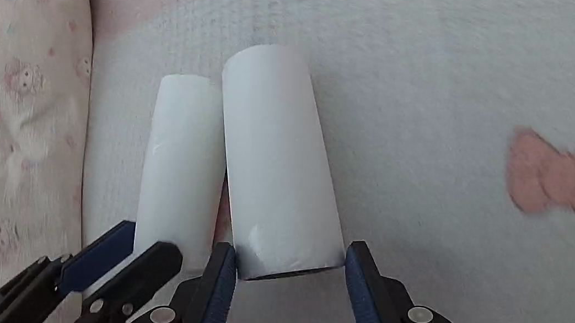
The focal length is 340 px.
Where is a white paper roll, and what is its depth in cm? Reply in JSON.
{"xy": [284, 208], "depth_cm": 11.5}
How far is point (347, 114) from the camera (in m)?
0.150
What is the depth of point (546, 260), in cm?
9.4
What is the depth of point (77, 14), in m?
0.254
